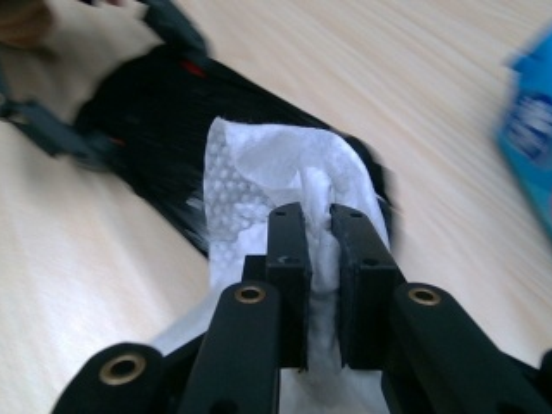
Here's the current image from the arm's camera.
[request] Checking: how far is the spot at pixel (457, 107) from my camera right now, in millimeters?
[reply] ~206 mm
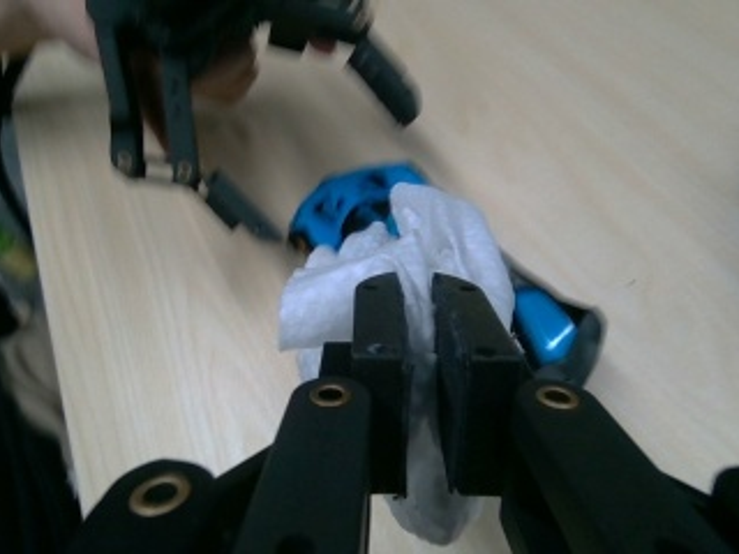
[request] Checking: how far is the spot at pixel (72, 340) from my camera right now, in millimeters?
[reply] ~232 mm
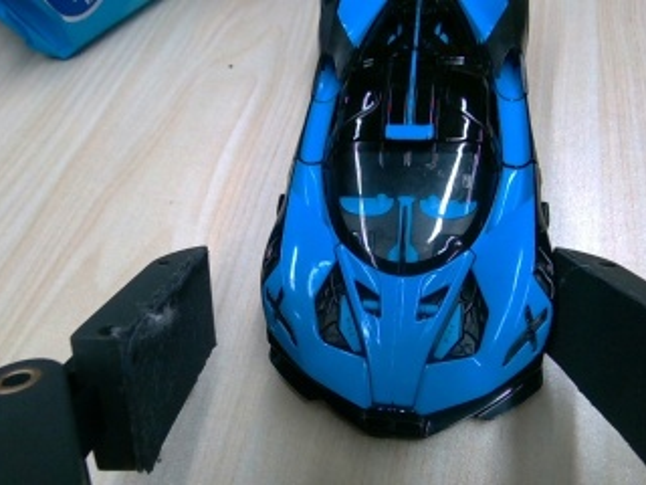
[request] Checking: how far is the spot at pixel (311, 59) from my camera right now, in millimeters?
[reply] ~174 mm
